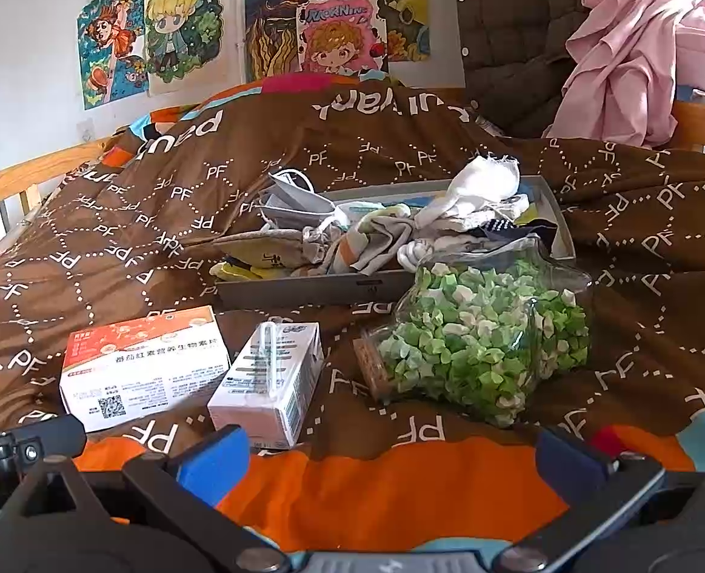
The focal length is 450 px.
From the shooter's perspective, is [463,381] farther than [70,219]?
No

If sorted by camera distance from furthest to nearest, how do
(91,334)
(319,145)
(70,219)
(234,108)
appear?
(234,108), (319,145), (70,219), (91,334)

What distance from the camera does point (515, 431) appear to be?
25.5 centimetres

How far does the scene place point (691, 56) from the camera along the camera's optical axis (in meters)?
0.427

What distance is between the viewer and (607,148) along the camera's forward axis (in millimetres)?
480

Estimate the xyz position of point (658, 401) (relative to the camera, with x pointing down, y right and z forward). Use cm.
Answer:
(6.2, 17.1, 20.4)

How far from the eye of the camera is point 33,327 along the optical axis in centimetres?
35.0

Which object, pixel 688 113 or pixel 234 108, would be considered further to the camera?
pixel 234 108

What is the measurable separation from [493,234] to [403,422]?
0.555ft

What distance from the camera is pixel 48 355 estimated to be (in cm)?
36.0

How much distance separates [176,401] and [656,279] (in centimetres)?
38.3

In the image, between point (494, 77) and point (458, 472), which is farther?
point (494, 77)

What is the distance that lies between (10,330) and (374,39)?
1.162m

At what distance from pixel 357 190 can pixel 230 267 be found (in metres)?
0.242

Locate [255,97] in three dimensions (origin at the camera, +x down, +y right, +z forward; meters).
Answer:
(-0.385, -0.202, 0.847)

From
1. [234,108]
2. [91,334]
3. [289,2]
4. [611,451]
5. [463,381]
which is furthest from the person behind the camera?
[289,2]

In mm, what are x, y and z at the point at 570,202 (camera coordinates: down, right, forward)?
(-107, 262, 495)

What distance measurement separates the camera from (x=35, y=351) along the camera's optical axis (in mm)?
348

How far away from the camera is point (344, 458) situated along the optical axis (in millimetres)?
255

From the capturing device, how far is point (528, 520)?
0.592 feet

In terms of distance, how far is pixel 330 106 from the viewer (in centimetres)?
80.5

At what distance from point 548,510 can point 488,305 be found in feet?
0.497

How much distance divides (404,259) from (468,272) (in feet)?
0.190
